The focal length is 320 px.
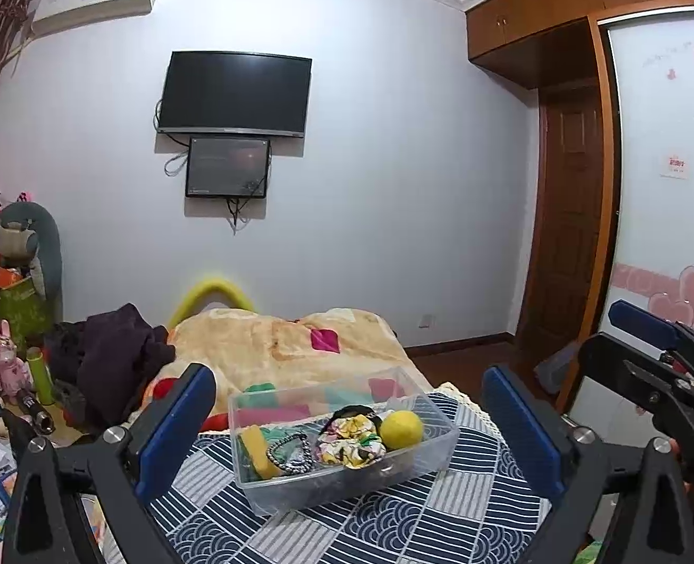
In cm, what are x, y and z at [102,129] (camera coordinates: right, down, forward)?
(-121.8, -74.7, 112.8)

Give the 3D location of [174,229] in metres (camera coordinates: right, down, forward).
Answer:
(-0.843, -0.250, 1.404)

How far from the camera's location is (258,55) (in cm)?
125.0

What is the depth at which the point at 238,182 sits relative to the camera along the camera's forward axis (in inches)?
54.90

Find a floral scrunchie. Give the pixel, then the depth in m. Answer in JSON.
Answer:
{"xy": [349, 442], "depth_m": 0.313}

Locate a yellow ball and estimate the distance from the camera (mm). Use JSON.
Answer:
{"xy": [402, 429], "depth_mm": 317}

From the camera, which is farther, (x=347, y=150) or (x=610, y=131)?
(x=347, y=150)

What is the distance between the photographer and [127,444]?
63mm

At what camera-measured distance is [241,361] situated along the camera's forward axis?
2.561 ft

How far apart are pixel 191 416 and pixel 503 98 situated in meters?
2.526

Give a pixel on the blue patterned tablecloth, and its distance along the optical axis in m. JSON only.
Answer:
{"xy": [349, 545], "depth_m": 0.255}

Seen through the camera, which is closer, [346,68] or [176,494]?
[176,494]

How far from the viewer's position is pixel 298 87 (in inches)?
53.81

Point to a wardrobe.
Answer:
[666,197]

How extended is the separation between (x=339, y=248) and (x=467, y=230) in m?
0.878

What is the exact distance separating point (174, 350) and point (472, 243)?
1865 mm

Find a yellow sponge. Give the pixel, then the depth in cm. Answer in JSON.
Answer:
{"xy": [256, 452], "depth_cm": 31.1}

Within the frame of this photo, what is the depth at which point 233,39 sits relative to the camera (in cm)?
123.8

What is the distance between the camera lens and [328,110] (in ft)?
4.962

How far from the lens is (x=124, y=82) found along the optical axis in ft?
3.615

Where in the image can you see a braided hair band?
[286, 452]

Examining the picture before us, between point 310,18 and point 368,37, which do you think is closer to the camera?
point 310,18

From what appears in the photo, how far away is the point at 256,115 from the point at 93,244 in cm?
104.2
